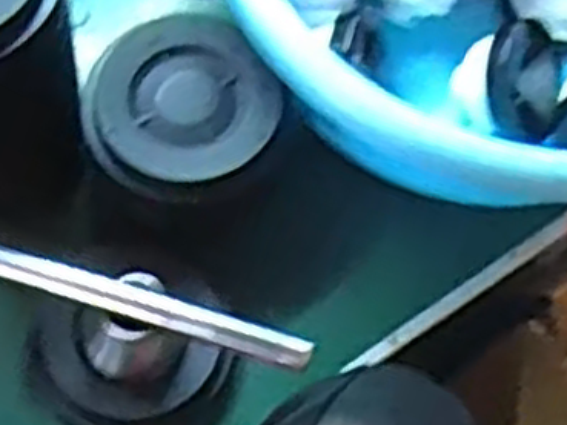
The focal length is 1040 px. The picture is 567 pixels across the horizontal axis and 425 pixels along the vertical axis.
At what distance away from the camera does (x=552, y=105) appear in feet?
2.148

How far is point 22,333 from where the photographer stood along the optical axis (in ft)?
1.918

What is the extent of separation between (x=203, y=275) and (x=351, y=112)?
13.9 cm

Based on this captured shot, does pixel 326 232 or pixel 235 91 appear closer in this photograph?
pixel 235 91

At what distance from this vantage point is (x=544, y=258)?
69.4cm

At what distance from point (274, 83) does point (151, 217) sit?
11.7cm

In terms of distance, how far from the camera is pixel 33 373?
57.8cm

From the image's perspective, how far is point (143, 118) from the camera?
1.876 feet

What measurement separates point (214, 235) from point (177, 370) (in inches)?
3.93

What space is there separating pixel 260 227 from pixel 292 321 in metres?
0.061

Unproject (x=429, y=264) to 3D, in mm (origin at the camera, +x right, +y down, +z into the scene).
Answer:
(85, 32, 646)

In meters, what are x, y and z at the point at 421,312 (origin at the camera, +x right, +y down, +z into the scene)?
(0.080, 0.060, 0.639)

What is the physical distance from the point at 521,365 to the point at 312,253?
14.7 centimetres

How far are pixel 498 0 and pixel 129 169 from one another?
0.888ft

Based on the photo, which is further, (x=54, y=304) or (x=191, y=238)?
(x=191, y=238)

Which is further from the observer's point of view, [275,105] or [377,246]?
[377,246]

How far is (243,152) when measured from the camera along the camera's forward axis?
0.577 m

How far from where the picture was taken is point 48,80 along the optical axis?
1.905 feet

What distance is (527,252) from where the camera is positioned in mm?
660

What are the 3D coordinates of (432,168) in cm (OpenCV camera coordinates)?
(8.1, -2.4, 61.0)

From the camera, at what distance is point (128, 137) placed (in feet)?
1.850
